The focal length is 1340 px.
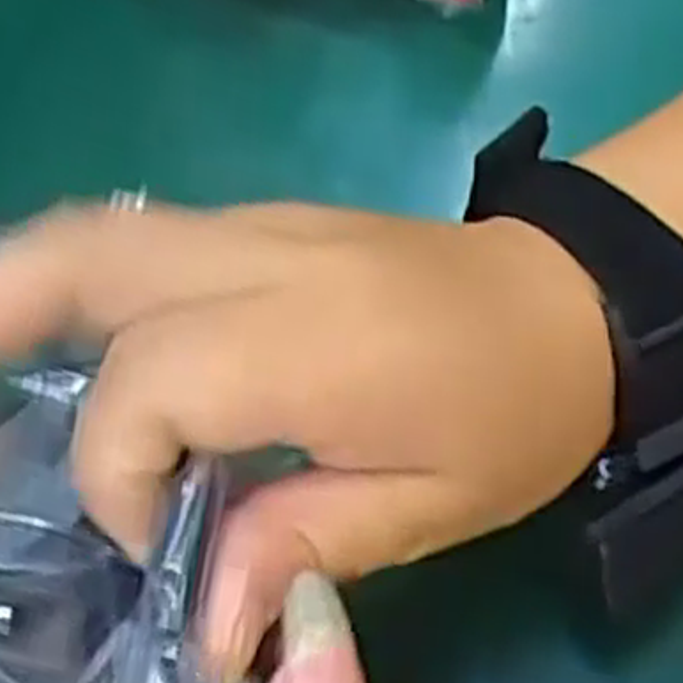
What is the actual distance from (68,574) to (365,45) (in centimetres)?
22.7

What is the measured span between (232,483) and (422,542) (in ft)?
0.116

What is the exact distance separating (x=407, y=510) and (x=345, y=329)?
0.116ft

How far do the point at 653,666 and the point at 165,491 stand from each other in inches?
7.21

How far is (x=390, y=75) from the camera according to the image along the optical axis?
15.65 inches

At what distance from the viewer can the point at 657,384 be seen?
26.3cm

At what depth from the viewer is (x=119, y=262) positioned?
0.217m

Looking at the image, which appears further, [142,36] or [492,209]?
[142,36]

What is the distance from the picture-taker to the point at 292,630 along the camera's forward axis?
0.221m

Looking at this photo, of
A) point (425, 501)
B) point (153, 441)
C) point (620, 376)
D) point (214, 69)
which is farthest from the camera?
point (214, 69)

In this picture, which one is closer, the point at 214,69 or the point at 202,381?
the point at 202,381

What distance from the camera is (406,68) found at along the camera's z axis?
0.398 meters

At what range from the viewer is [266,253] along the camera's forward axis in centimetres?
22.6

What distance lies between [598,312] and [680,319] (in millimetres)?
17

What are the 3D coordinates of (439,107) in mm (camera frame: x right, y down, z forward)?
(29, -70, 397)

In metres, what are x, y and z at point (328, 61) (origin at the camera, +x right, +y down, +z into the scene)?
(-0.004, -0.085, 0.401)

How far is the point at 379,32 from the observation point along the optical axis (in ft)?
1.314

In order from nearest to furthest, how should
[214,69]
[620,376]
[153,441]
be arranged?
[153,441], [620,376], [214,69]

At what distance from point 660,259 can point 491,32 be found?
157 mm

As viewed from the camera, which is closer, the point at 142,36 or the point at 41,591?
the point at 41,591

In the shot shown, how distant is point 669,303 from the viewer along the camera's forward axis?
0.850 ft

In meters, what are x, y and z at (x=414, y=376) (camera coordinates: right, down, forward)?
(0.012, 0.006, 0.220)

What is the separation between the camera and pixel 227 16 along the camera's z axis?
407 millimetres
